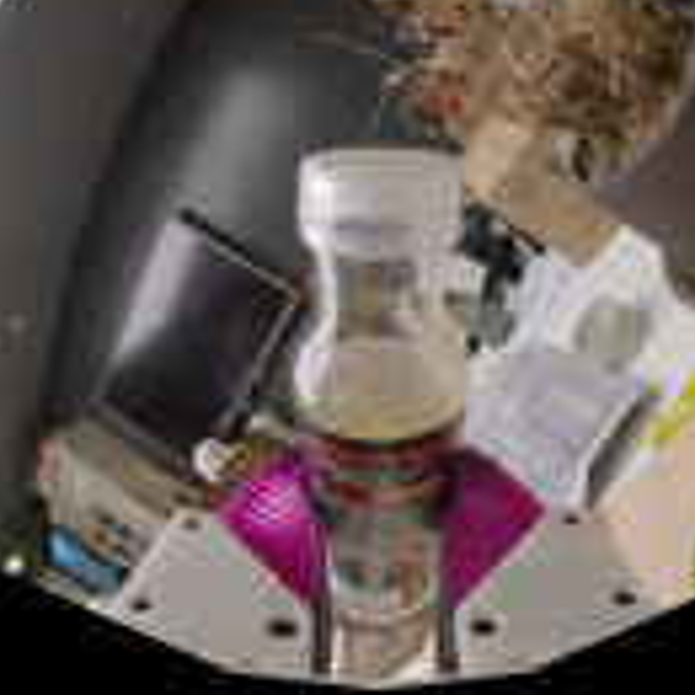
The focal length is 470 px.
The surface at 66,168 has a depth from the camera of two hundred sixteen centimetres.
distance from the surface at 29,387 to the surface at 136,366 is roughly one hundred ten centimetres
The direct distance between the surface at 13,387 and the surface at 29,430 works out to seventy-three centimetres.
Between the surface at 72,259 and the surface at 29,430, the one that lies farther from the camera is the surface at 29,430.
